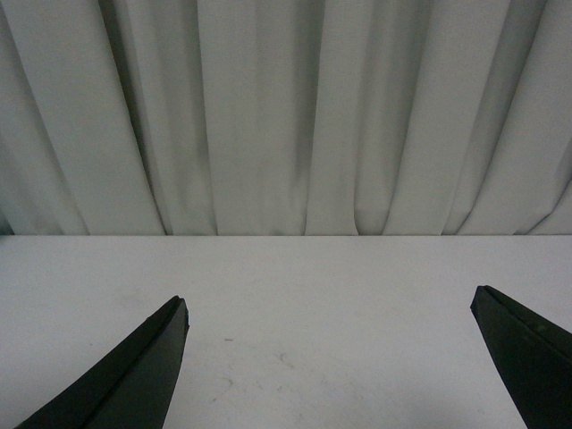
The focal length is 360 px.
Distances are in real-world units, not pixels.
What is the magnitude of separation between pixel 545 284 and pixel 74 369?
23.73 inches

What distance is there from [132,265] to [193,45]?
0.32 m

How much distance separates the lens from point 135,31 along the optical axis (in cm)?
40.3

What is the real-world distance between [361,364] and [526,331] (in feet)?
1.08

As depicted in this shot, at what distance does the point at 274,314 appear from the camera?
0.45 meters

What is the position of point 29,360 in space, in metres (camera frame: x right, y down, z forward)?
(-0.281, 0.156, 0.387)

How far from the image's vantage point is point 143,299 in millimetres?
469

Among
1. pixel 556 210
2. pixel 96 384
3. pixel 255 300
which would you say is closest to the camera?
pixel 96 384

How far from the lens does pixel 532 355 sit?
7.9cm

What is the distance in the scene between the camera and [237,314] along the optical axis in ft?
1.46

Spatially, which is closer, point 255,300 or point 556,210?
point 255,300

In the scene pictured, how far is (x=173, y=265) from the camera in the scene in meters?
0.53

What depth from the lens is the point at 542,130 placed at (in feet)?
1.50

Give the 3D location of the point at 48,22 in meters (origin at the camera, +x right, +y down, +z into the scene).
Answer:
(-0.268, -0.221, 0.398)

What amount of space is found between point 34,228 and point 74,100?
0.891ft

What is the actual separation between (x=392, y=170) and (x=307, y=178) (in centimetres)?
12.5

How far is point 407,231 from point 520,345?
52.3 cm

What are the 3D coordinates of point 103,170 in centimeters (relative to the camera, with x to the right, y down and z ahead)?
(-26.6, -7.1, 51.5)

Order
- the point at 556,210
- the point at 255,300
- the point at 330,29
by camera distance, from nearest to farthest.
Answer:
the point at 330,29
the point at 255,300
the point at 556,210

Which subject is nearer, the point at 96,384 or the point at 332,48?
the point at 96,384

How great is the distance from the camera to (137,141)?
0.51 metres

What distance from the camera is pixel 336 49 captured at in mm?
408
